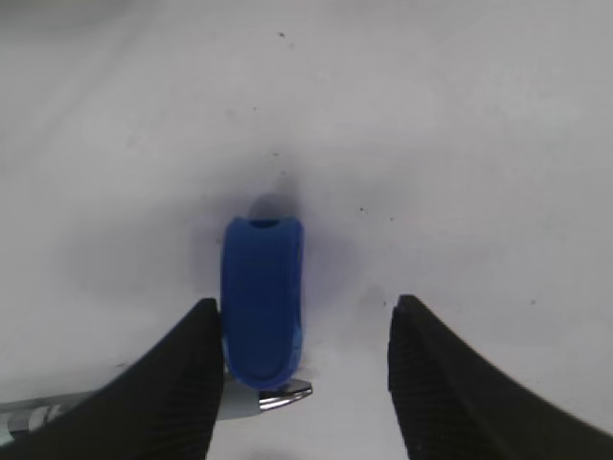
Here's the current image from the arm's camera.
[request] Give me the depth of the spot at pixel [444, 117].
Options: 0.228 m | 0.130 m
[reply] 0.130 m
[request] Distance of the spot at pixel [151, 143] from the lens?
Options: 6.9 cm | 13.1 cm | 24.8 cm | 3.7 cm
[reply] 13.1 cm
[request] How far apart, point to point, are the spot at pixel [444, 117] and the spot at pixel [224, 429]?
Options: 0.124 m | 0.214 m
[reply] 0.124 m
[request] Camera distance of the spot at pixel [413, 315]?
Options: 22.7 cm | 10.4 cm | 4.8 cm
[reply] 10.4 cm
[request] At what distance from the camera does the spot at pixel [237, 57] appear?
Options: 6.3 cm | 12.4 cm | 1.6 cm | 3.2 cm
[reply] 12.4 cm
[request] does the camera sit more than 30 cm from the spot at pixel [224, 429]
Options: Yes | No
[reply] No
